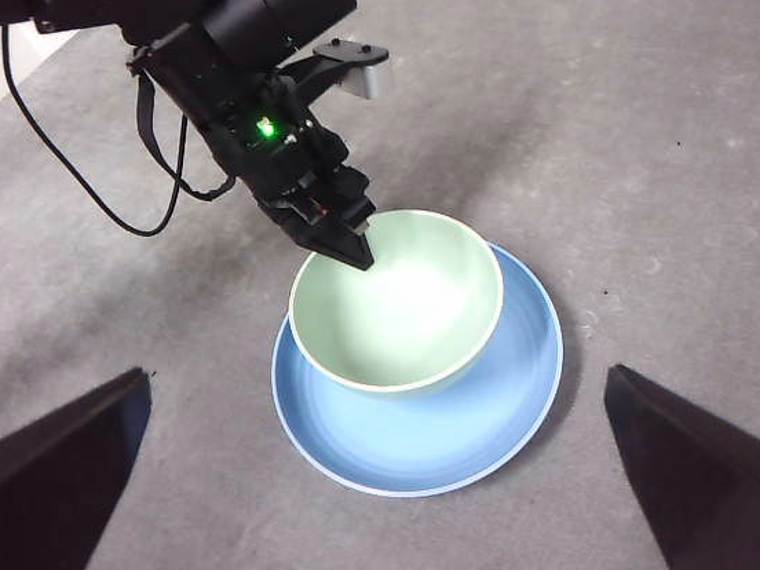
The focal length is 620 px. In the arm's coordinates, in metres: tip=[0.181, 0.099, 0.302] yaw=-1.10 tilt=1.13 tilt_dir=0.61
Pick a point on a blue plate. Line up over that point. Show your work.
Blue plate: at (423, 445)
Going straight down, the gripper lands: below the picture
Gap right in the picture ≈ -0.045 m
Gap up in the picture ≈ 0.112 m
Picture right, in the arm's axes = (cos(yaw), sin(yaw)) = (cos(-1.10), sin(-1.10)) = (0.454, -0.891)
Picture up, in the arm's axes = (-sin(yaw), cos(yaw)) = (0.891, 0.454)
Move = gap right × picture right + gap up × picture up = -0.045 × (0.454, -0.891) + 0.112 × (0.891, 0.454) = (0.079, 0.091) m
Target = tip + move = (0.181, 0.099) + (0.079, 0.091) = (0.260, 0.190) m
Length of the move = √(0.079² + 0.091²) = 0.121 m
Lined up before the move (within 0.02 m)? 0.121 ≥ 0.02, so no
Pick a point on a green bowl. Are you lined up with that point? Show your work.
Green bowl: at (391, 328)
Going straight down, the gripper lands: below the picture
Gap right in the picture ≈ -0.056 m
Gap up in the picture ≈ 0.177 m
Picture right, in the arm's axes = (cos(yaw), sin(yaw)) = (cos(-1.10), sin(-1.10)) = (0.454, -0.891)
Picture up, in the arm's axes = (-sin(yaw), cos(yaw)) = (0.891, 0.454)
Move = gap right × picture right + gap up × picture up = -0.056 × (0.454, -0.891) + 0.177 × (0.891, 0.454) = (0.132, 0.130) m
Target = tip + move = (0.181, 0.099) + (0.132, 0.130) = (0.313, 0.229) m
Length of the move = √(0.132² + 0.130²) = 0.185 m
Lined up (within 0.02 m)? 0.185 ≥ 0.02, so no
